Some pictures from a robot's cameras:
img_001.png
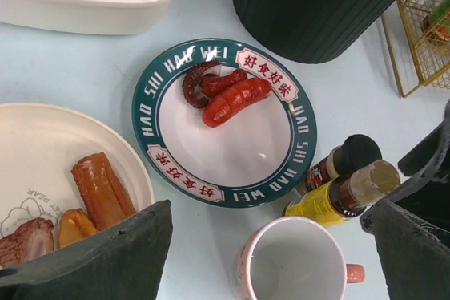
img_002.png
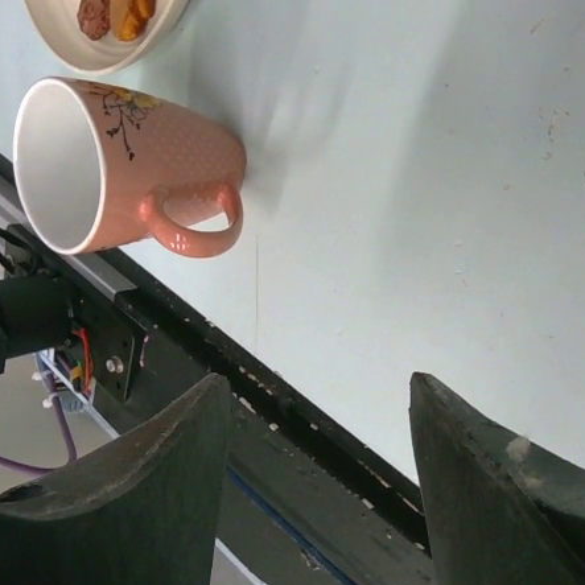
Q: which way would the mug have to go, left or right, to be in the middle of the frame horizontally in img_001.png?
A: Left
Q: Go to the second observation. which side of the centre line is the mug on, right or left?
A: Left
